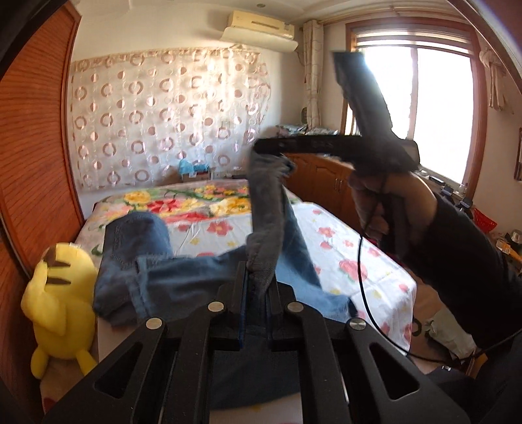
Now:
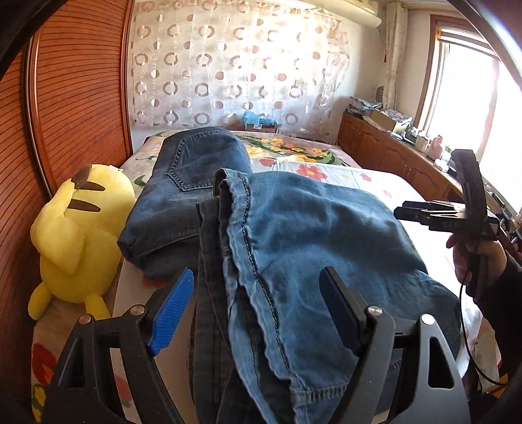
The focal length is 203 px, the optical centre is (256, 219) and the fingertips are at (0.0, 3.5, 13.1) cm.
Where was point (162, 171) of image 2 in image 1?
[108, 254]
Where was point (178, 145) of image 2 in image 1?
[115, 231]
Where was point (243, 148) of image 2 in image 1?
[160, 225]
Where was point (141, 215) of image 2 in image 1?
[101, 290]
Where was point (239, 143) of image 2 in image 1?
[156, 222]
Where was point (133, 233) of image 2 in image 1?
[99, 302]
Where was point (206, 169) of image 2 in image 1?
[135, 250]
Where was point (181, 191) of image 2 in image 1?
[122, 269]
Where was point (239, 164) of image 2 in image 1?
[155, 243]
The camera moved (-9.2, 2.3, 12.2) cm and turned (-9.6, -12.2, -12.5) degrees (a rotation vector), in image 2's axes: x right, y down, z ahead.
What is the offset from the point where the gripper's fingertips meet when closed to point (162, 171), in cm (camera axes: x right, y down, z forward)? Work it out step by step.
In image 1: (108, 254)
Lens distortion: too large to triangulate
Depth ≈ 27.0 cm
Right of the camera ≈ -13.8 cm
Down from the camera ≈ -7.1 cm
Offset = (right, down, depth) - fingertips = (-13.8, -7.1, 27.0) - (0.0, 3.5, 13.1) = (-13.8, -10.6, 13.9) cm
Would closing now pinch that exact spot? no
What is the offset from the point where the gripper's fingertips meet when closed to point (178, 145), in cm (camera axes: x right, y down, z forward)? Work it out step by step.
In image 1: (115, 231)
Lens distortion: too large to triangulate
Depth ≈ 29.6 cm
Right of the camera ≈ -12.7 cm
Down from the camera ≈ -12.1 cm
Offset = (right, down, depth) - fingertips = (-12.7, -12.1, 29.6) - (0.0, 3.5, 13.1) = (-12.7, -15.6, 16.5) cm
Would closing now pinch that exact spot? no
